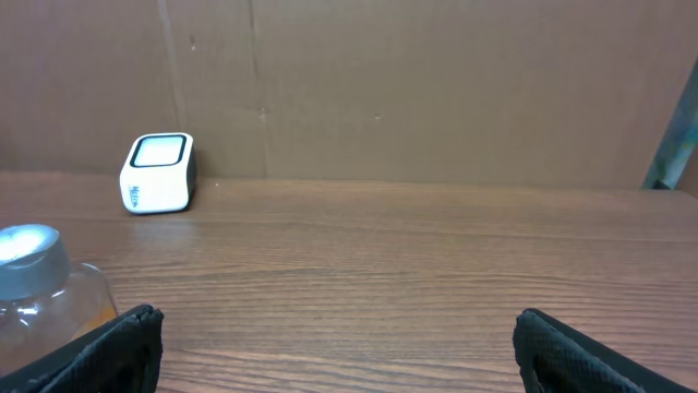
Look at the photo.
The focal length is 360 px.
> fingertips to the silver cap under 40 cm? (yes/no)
yes
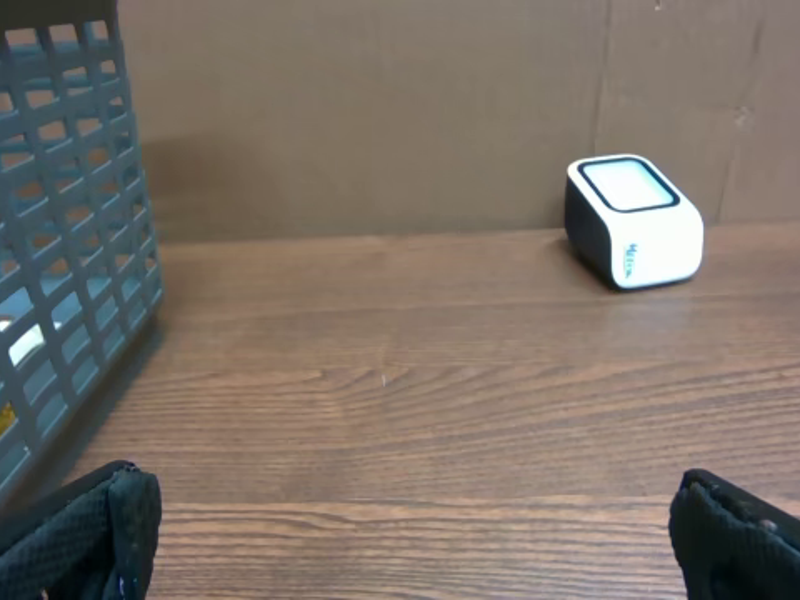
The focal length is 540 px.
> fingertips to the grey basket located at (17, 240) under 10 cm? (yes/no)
no
